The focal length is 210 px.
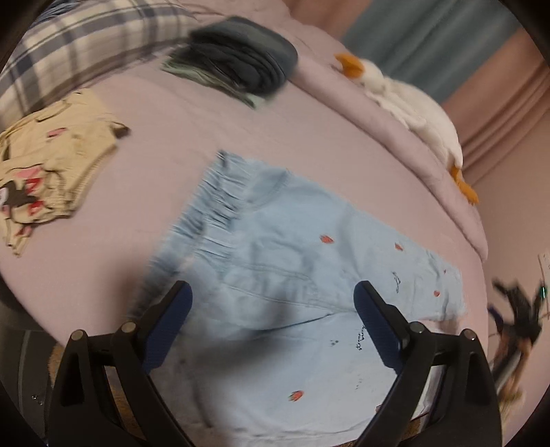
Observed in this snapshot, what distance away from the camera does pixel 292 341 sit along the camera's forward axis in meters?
0.172

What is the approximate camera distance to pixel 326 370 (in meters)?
0.172

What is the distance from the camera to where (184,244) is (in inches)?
6.38

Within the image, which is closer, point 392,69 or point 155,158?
point 155,158

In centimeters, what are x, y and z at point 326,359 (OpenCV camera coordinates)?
(5.3, 13.5, 17.8)

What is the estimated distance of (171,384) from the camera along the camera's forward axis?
0.375ft

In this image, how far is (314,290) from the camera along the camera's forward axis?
0.656 feet

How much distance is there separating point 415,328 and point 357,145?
1.451 ft

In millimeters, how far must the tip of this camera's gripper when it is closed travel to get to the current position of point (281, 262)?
71

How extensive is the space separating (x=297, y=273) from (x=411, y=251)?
10.44 inches

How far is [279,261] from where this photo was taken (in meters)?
0.200

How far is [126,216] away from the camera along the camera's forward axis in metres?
0.161

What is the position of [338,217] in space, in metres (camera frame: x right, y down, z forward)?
(0.083, -0.010, 0.266)

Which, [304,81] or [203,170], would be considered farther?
[304,81]

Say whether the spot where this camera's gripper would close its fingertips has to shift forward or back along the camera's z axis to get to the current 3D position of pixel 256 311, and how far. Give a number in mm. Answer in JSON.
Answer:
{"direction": "forward", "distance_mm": 39}

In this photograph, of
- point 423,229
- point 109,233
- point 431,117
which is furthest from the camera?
point 431,117

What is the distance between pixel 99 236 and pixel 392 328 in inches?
8.63

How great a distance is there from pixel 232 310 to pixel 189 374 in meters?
0.067

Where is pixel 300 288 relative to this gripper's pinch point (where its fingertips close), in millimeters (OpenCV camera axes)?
(25, 25, 64)

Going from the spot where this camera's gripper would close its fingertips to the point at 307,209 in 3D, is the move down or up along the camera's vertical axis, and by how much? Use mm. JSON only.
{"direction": "up", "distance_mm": 54}

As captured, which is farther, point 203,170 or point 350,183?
point 350,183

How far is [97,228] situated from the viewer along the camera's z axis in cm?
14.3

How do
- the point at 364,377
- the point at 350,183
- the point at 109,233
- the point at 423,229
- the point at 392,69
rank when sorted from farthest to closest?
1. the point at 392,69
2. the point at 423,229
3. the point at 350,183
4. the point at 364,377
5. the point at 109,233

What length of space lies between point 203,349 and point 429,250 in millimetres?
468

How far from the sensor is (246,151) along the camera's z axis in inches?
10.32

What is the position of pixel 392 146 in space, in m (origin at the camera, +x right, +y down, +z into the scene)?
(0.327, -0.219, 0.490)

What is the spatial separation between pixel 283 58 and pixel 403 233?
394 mm
